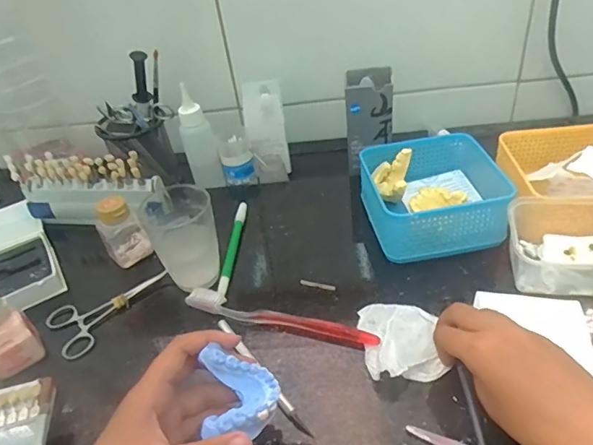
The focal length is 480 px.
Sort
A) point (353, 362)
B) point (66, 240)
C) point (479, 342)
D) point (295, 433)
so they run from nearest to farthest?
1. point (479, 342)
2. point (295, 433)
3. point (353, 362)
4. point (66, 240)

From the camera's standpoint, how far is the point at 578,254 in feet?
1.448

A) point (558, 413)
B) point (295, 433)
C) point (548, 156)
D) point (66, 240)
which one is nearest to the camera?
point (558, 413)

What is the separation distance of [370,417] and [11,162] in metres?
0.469

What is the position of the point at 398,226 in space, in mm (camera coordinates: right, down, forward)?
(99, 4, 466)

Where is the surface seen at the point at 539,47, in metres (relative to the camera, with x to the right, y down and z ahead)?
(0.328, -0.237, 0.643)

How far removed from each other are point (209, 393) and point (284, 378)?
0.073 metres

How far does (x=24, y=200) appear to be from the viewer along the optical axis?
59.4 centimetres

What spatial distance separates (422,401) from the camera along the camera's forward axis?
370mm

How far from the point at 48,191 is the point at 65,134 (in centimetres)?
20.5

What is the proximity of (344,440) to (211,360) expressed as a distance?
0.384 ft

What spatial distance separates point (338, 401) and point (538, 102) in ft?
1.785

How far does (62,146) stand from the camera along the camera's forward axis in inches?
26.10

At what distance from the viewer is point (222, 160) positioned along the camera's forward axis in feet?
2.021

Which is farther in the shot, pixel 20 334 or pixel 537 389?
pixel 20 334

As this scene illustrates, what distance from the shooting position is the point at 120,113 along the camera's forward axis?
0.608m

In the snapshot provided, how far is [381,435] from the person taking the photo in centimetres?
35.3

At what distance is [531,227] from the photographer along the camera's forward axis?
1.505 feet

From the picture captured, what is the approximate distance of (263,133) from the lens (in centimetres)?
62.7

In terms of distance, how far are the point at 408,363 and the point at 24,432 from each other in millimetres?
294

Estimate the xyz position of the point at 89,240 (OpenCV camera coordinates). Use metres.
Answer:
(-0.271, 0.024, 0.637)

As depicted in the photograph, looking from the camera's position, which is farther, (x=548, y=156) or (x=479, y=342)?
(x=548, y=156)
